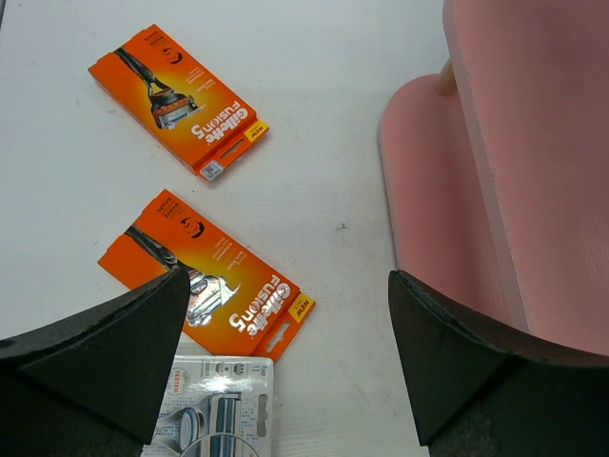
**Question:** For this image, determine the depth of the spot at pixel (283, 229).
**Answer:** 16.2 inches

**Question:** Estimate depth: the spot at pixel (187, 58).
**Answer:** 17.1 inches

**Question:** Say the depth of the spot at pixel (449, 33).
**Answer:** 11.0 inches

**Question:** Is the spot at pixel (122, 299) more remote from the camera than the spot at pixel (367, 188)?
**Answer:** no

